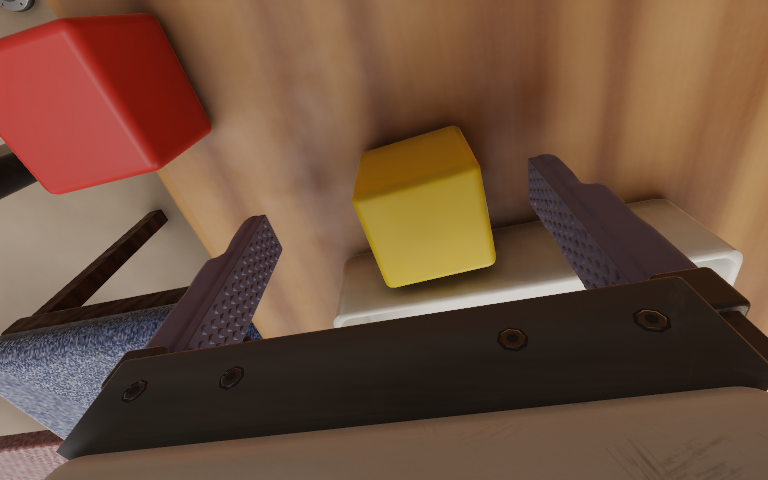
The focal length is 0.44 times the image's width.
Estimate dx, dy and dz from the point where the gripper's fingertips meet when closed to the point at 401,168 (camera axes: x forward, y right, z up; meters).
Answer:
(-0.011, 0.003, 0.015)

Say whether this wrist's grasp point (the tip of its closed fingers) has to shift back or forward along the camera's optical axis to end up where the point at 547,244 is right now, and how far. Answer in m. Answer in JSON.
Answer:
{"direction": "forward", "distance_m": 0.023}

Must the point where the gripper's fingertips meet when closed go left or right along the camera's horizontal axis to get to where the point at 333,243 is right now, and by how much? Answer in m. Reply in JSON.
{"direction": "left", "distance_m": 0.034}

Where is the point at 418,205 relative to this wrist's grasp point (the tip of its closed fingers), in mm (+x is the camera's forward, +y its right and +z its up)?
(-17, 9, -1)

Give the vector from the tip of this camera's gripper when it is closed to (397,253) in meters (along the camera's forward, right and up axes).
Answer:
(-0.004, 0.001, -0.020)

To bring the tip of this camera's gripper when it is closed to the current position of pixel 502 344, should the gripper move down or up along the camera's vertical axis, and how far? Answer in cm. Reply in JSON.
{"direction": "down", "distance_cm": 3.1}

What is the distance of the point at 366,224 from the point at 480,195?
45mm

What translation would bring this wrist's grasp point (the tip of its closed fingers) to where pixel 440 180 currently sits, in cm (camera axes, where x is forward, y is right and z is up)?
(-2.3, 1.6, 0.8)

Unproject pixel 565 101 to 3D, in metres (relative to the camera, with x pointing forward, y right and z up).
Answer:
(0.160, 0.082, 0.063)

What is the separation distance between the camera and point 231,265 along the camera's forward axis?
125mm

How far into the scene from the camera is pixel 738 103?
160 millimetres

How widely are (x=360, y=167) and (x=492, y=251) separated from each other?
0.067 metres

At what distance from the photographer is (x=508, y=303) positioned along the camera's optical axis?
64mm

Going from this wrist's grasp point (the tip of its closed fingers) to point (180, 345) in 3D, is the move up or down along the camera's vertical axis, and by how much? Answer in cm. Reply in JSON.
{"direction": "down", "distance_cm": 4.3}

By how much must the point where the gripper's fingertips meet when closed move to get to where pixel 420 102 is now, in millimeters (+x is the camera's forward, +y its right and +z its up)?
(10, 12, 49)

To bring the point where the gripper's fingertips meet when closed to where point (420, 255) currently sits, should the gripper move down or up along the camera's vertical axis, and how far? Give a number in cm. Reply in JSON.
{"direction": "down", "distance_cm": 2.0}

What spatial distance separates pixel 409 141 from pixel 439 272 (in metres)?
0.062

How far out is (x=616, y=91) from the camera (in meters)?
0.158

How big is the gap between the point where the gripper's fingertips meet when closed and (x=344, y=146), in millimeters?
45

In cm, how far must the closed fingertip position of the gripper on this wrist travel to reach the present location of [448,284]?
4.7
